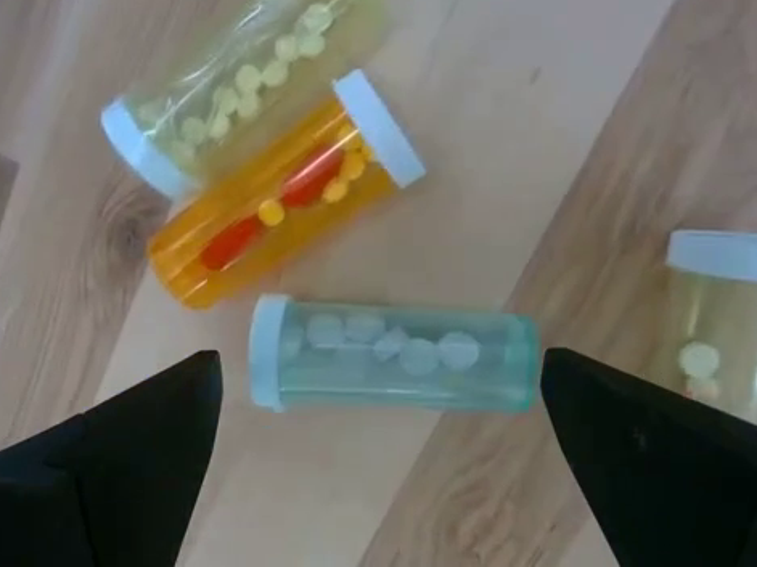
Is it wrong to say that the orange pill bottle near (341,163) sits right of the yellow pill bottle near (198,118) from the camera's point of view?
no
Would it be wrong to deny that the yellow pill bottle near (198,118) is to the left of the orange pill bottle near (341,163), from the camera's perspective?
yes
